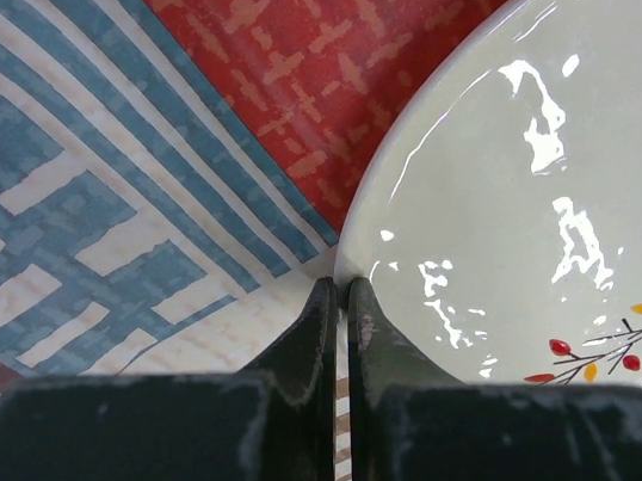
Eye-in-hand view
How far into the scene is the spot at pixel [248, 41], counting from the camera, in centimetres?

11.0 centimetres

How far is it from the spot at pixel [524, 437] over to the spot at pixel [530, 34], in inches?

4.3 inches

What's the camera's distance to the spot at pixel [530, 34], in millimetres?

109 millimetres

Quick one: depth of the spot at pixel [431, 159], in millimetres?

128 millimetres

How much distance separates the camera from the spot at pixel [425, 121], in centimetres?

12.1 centimetres

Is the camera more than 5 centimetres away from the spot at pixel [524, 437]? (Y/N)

N

